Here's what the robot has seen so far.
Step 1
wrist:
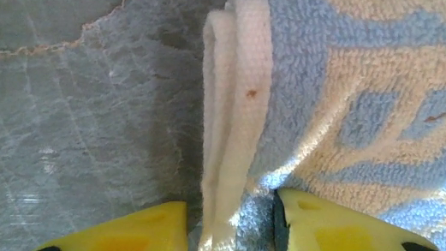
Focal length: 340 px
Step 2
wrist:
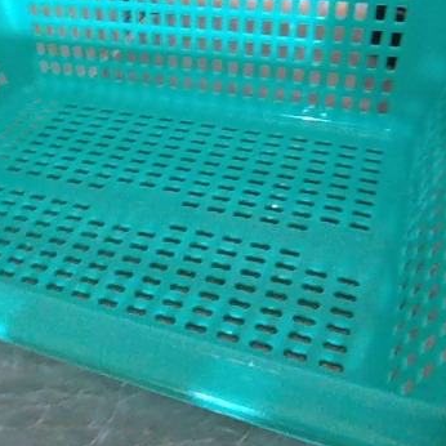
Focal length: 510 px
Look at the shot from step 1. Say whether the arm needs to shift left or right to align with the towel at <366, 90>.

Right.

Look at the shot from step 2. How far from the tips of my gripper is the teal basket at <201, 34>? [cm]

About 24.1 cm.

